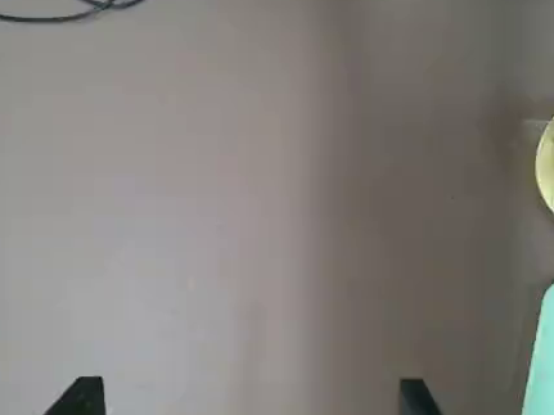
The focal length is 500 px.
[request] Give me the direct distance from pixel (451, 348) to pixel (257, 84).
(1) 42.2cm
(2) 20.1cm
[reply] 1
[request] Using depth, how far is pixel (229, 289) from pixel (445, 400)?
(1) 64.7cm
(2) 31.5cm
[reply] 2
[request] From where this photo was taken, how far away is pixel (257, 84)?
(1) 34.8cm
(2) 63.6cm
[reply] 2
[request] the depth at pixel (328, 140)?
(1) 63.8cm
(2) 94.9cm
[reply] 1
